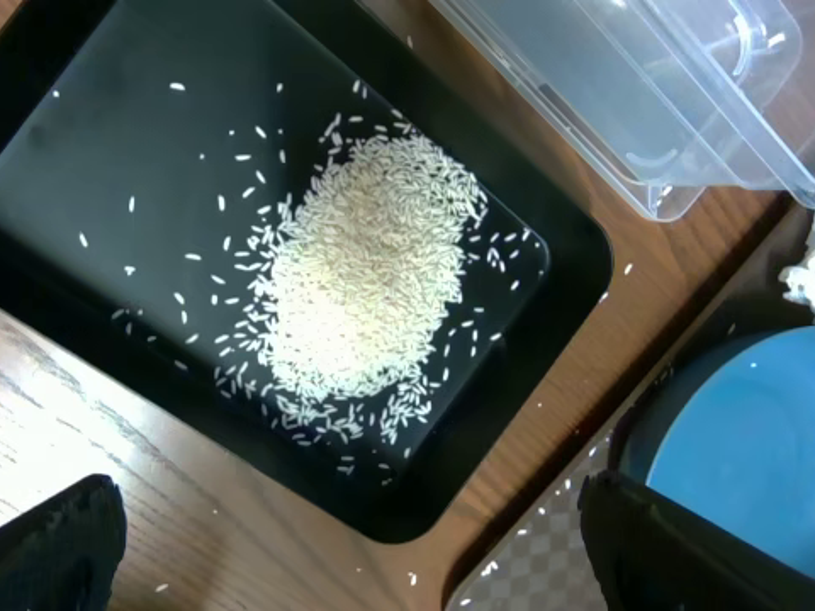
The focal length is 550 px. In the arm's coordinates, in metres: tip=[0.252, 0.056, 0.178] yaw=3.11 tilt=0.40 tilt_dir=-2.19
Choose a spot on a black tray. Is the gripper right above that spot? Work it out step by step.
Black tray: at (67, 133)
Going straight down, the gripper lands at: (261, 330)
Gap right in the picture ~ -0.086 m
Gap up in the picture ~ 0.091 m
Picture right, in the arm's axes = (cos(yaw), sin(yaw)) = (cos(3.11), sin(3.11)) = (-1.000, 0.032)
Picture up, in the arm's axes = (-sin(yaw), cos(yaw)) = (-0.032, -1.000)
Move = gap right * picture right + gap up * picture up = -0.086 * (-1.000, 0.032) + 0.091 * (-0.032, -1.000) = (0.083, -0.094) m
Target = tip + move = (0.252, 0.056) + (0.083, -0.094) = (0.335, -0.038) m
Length of the move = sqrt(0.083**2 + (-0.094)**2) = 0.125 m
Lined up (within 0.02 m)? 0.125 >= 0.02, so no
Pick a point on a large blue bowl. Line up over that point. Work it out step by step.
Large blue bowl: at (770, 464)
Going straight down, the gripper lands at: (261, 330)
Gap right in the picture ~ 0.320 m
Gap up in the picture ~ -0.094 m
Picture right, in the arm's axes = (cos(yaw), sin(yaw)) = (cos(3.11), sin(3.11)) = (-1.000, 0.032)
Picture up, in the arm's axes = (-sin(yaw), cos(yaw)) = (-0.032, -1.000)
Move = gap right * picture right + gap up * picture up = 0.320 * (-1.000, 0.032) + (-0.094) * (-0.032, -1.000) = (-0.317, 0.104) m
Target = tip + move = (0.252, 0.056) + (-0.317, 0.104) = (-0.065, 0.160) m
Length of the move = sqrt((-0.317)**2 + 0.104**2) = 0.334 m
Lined up to begin with (within 0.02 m)? 0.334 >= 0.02, so no
